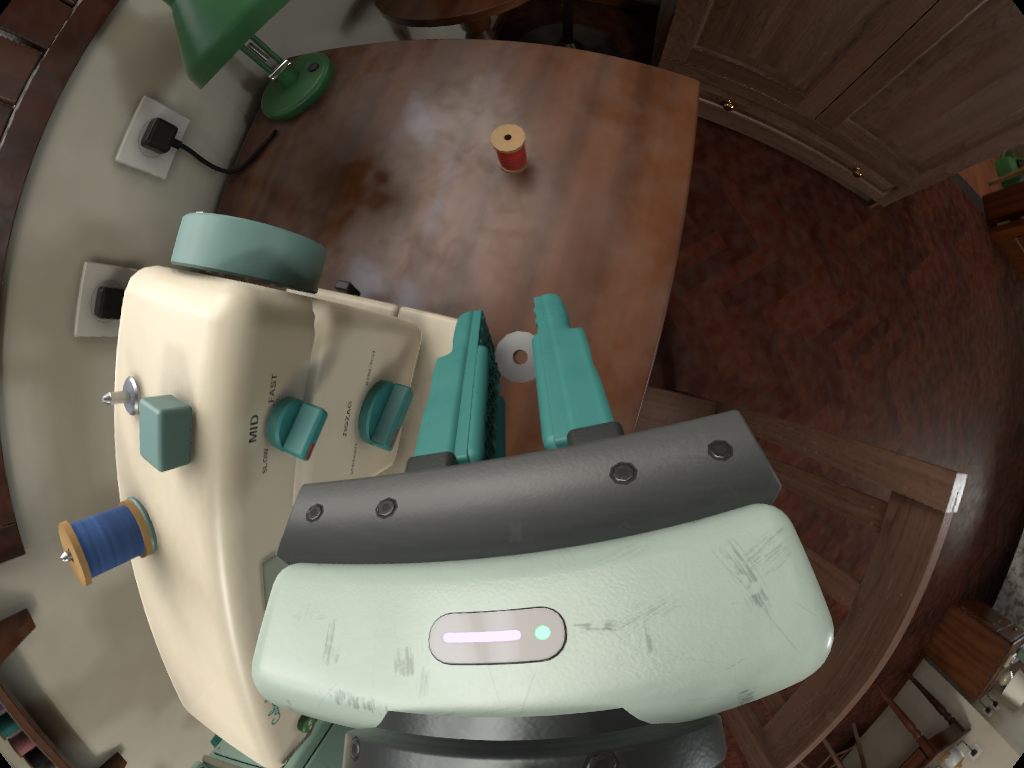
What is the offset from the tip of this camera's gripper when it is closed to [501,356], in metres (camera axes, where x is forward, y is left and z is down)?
(-0.001, 0.006, 0.010)

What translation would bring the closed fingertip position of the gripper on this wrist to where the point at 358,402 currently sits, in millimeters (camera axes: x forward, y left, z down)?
(52, 89, 31)

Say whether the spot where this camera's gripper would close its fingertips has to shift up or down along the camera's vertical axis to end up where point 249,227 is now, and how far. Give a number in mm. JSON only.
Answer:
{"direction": "up", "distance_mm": 44}

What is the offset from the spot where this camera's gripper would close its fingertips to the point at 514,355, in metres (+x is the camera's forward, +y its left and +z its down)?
(0.005, 0.000, 0.009)

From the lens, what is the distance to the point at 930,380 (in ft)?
2.97

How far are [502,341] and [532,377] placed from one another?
0.02 metres

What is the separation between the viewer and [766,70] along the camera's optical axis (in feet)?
1.98

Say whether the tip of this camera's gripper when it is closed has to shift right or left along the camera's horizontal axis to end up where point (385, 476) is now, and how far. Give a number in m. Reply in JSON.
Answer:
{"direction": "left", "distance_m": 0.027}

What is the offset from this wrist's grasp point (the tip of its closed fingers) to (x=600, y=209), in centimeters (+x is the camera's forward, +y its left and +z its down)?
(17.2, -8.1, -14.3)

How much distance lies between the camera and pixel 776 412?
3.344 feet

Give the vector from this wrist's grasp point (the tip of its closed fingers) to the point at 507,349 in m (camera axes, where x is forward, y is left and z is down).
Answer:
(-0.001, 0.003, 0.007)

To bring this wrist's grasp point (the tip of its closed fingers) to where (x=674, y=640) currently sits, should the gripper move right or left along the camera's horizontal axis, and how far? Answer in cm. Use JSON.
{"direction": "right", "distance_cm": 1.9}

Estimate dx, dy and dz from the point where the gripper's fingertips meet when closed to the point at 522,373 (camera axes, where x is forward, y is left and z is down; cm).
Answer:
(-0.1, -0.3, 1.7)

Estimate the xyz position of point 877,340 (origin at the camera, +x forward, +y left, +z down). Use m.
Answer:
(0.943, -1.361, -0.162)

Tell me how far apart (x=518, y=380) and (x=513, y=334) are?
0.060ft

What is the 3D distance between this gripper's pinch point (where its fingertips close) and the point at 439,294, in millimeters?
217

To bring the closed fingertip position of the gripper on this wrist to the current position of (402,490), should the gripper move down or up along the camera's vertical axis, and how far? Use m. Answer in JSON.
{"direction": "down", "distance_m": 0.041}

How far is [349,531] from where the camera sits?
0.06 meters

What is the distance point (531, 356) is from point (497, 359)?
1.4 cm

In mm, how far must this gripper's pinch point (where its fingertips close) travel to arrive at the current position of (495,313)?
196
